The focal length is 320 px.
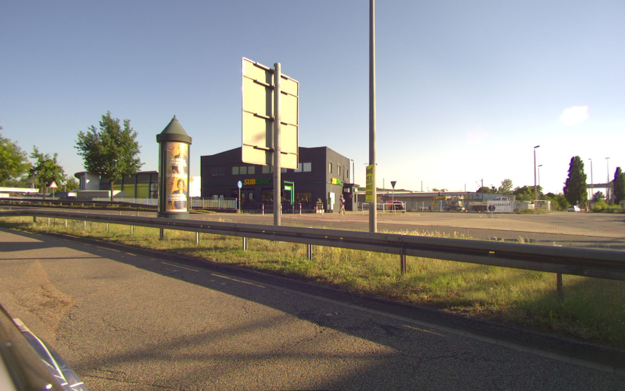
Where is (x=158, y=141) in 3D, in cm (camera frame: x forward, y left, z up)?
(1627, 749, 255)

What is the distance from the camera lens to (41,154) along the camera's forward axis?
130 ft

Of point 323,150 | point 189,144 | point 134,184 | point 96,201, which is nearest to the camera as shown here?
point 189,144

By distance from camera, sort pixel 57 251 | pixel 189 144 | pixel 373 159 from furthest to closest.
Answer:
1. pixel 189 144
2. pixel 57 251
3. pixel 373 159

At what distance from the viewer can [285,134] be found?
10.9 metres

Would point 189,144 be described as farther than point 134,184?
No

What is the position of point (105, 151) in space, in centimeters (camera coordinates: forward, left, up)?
(3416, 2123, 438)

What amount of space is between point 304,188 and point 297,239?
31.7 metres

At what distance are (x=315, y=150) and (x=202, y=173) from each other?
16547 millimetres

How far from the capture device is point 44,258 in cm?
825

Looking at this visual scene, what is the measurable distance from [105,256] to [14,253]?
10.2ft

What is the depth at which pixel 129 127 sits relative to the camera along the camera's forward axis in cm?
3499

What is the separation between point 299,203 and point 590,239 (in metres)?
25.4

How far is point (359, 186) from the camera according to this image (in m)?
45.9

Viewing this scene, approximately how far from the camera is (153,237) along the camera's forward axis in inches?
435

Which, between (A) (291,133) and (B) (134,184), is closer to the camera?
(A) (291,133)

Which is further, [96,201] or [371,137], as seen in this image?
[96,201]

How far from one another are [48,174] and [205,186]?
17.9 meters

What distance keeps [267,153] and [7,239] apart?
10.6 m

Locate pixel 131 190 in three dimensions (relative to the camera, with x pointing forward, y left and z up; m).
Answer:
(54.67, 29.70, 0.66)

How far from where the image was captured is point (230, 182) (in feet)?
137

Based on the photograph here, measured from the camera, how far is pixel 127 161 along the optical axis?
116 ft

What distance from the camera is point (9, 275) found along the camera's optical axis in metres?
6.51
